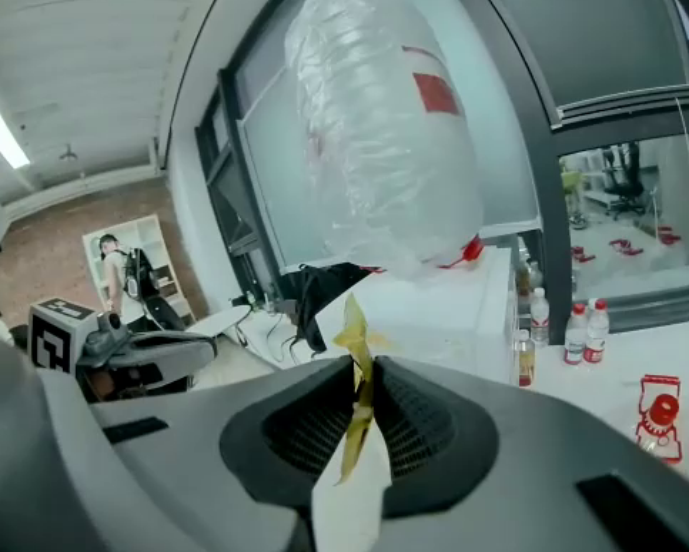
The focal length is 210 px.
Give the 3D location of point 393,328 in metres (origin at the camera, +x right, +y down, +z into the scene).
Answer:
(0.066, 0.073, 0.290)

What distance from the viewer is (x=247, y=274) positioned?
97.97 inches

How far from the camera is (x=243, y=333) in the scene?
221.6 centimetres

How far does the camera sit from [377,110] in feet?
0.691

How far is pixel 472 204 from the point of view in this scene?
0.260 metres

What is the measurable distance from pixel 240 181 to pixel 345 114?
1.794 m

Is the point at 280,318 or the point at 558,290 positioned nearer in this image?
the point at 558,290

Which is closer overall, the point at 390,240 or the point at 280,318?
the point at 390,240

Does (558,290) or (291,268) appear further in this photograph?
(291,268)

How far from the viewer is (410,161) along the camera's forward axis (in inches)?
8.51

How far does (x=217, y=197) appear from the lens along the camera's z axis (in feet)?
7.570

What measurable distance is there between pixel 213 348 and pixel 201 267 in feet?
9.983

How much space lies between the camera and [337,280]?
1268 millimetres

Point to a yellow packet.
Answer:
(360, 360)

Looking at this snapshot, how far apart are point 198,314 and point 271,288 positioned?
2009mm

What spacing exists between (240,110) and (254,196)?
84.5cm

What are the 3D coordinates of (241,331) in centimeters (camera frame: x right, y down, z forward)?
(-111.6, 61.9, 225.4)

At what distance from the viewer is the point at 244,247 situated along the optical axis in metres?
2.151
